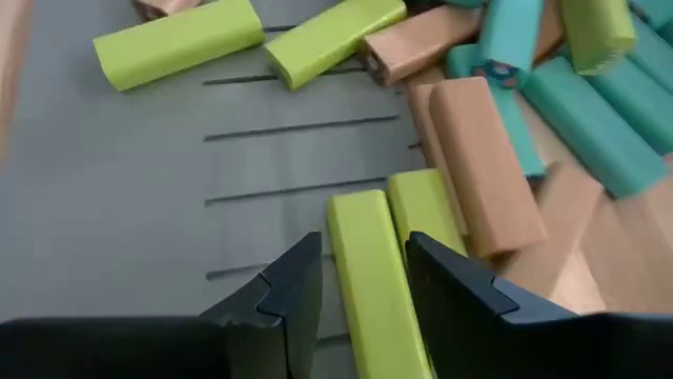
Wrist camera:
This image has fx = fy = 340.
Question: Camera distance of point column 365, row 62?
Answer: Around 7.3 inches.

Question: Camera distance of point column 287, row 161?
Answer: Around 6.5 inches.

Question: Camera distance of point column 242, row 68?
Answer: Around 7.3 inches.

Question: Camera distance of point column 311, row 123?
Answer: Around 6.9 inches.

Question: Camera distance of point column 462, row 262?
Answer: Around 3.2 inches.

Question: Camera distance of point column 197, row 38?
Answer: Around 6.8 inches.

